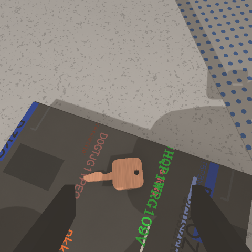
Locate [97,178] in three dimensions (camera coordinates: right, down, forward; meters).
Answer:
(-0.021, 0.038, 0.155)

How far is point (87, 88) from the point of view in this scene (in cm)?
21.9

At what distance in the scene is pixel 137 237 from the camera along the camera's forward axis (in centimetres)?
14.0

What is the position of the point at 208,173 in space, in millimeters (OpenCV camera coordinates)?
(61, 35, 154)

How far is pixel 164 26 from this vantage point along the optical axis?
249 millimetres

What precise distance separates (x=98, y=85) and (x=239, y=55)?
108.4 cm

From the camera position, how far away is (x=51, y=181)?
160mm

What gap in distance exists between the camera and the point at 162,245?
13.7 cm

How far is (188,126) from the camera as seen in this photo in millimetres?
194

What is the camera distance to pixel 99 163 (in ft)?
0.535

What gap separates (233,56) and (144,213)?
1133 millimetres

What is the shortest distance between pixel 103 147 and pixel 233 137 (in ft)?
0.382

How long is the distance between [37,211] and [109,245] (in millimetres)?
56

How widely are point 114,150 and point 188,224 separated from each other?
74 millimetres

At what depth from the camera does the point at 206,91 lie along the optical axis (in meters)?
0.208

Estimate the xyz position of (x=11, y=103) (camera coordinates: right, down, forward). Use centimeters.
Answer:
(-11.4, -2.2, 21.7)

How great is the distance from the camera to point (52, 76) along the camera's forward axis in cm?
22.8

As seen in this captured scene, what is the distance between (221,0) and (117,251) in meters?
1.488
